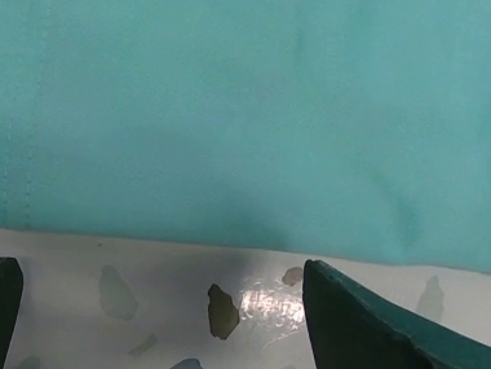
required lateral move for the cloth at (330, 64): Right.
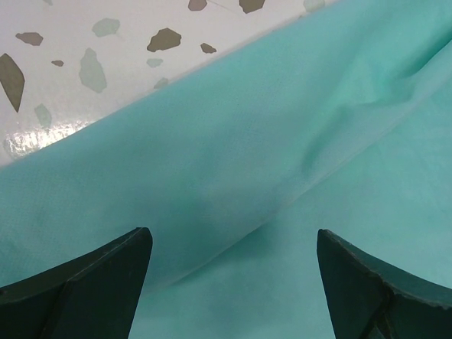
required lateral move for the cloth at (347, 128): Right.
